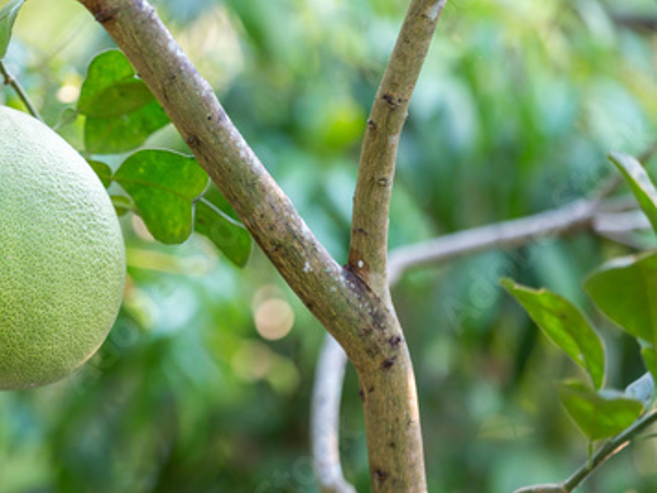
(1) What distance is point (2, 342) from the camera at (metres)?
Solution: ~0.673 m.
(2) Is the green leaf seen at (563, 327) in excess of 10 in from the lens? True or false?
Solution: True.
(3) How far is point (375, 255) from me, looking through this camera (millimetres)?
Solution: ~681 mm.
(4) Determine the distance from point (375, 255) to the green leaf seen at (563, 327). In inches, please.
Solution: ~4.4 in.
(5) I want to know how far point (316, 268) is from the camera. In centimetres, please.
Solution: ~65.8 cm.
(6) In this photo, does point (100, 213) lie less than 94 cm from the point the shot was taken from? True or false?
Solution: True.
